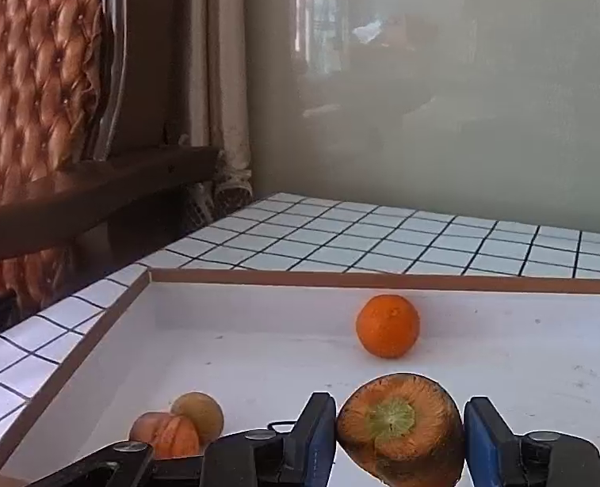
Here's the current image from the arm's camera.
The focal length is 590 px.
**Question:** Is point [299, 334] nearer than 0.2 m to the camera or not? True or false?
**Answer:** False.

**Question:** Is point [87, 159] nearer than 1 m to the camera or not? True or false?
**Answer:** True.

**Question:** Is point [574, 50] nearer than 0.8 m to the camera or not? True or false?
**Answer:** True.

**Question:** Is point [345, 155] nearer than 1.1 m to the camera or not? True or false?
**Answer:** True.

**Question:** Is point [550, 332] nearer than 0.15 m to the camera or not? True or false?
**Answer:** False.

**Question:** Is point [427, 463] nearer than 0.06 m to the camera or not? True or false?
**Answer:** False.

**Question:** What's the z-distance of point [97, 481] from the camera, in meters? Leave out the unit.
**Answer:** 0.087

